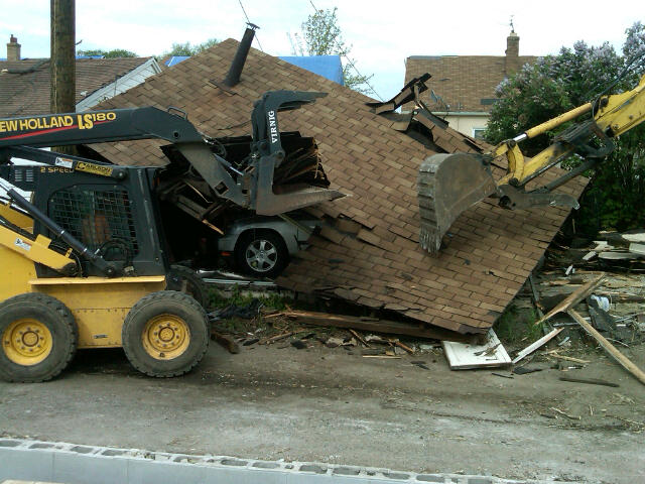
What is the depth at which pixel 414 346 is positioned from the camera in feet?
29.3

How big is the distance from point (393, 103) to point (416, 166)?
171 centimetres

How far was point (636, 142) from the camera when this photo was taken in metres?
14.1

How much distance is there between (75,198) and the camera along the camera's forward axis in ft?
24.3

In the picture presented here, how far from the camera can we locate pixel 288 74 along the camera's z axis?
44.4ft

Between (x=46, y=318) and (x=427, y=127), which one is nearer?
(x=46, y=318)

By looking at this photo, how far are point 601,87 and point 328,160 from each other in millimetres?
8394

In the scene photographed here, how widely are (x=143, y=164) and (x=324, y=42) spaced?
3238 centimetres

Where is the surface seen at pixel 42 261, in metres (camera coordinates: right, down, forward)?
(-2.89, 0.20, 7.27)

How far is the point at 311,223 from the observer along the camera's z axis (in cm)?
1072

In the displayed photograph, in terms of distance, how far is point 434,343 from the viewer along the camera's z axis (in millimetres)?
8984

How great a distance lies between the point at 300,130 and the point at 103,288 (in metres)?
5.48

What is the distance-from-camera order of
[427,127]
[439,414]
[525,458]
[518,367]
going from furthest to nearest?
1. [427,127]
2. [518,367]
3. [439,414]
4. [525,458]

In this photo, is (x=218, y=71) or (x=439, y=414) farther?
(x=218, y=71)

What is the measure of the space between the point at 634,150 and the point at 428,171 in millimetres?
7041

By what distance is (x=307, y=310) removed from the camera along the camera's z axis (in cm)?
998

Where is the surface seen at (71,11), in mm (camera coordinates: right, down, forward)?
(-3356, -3074, 9375)

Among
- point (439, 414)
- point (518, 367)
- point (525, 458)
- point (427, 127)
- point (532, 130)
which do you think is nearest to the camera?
point (525, 458)

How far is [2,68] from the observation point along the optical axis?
96.6ft

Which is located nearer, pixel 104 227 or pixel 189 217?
pixel 104 227

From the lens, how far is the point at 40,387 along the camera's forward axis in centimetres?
697

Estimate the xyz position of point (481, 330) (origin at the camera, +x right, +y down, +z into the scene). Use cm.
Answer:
(192, 106, 848)

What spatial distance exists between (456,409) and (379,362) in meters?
1.72
